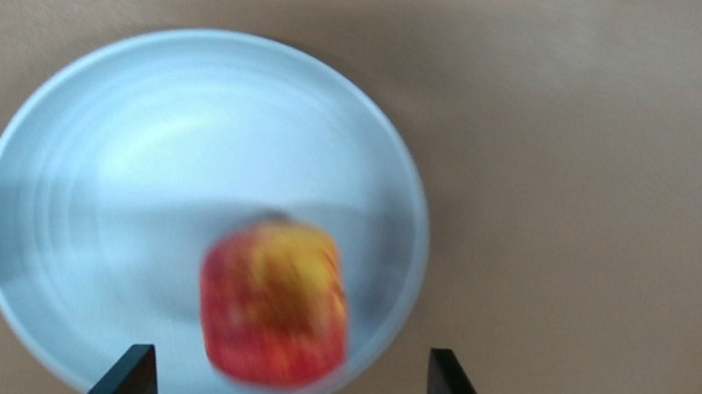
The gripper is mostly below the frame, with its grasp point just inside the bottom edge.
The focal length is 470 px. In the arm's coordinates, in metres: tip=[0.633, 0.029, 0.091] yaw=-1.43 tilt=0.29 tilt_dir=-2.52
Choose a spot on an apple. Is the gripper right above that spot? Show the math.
Apple: pixel (274, 308)
Going straight down, the gripper lands at: (282, 288)
Offset right in the picture ~ -0.004 m
Offset up in the picture ~ -0.008 m
Picture right, in the arm's axes = (cos(yaw), sin(yaw)) = (cos(-1.43), sin(-1.43)) = (0.140, -0.990)
Picture up, in the arm's axes = (-sin(yaw), cos(yaw)) = (0.990, 0.140)
Move = offset right * picture right + offset up * picture up = -0.004 * (0.140, -0.990) + (-0.008) * (0.990, 0.140) = (-0.008, 0.003) m
New position = tip + move = (0.633, 0.029) + (-0.008, 0.003) = (0.625, 0.032) m
Length of the move = sqrt((-0.008)**2 + 0.003**2) = 0.009 m
Lined up (within 0.02 m)? 0.009 < 0.02, so yes
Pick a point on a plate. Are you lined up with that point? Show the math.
Plate: pixel (173, 138)
Going straight down, the gripper lands at: (282, 288)
Offset right in the picture ~ -0.047 m
Offset up in the picture ~ 0.069 m
Picture right, in the arm's axes = (cos(yaw), sin(yaw)) = (cos(-1.43), sin(-1.43)) = (0.140, -0.990)
Picture up, in the arm's axes = (-sin(yaw), cos(yaw)) = (0.990, 0.140)
Move = offset right * picture right + offset up * picture up = -0.047 * (0.140, -0.990) + 0.069 * (0.990, 0.140) = (0.062, 0.056) m
New position = tip + move = (0.633, 0.029) + (0.062, 0.056) = (0.695, 0.085) m
Length of the move = sqrt(0.062**2 + 0.056**2) = 0.084 m
Lined up (within 0.02 m)? 0.084 >= 0.02, so no
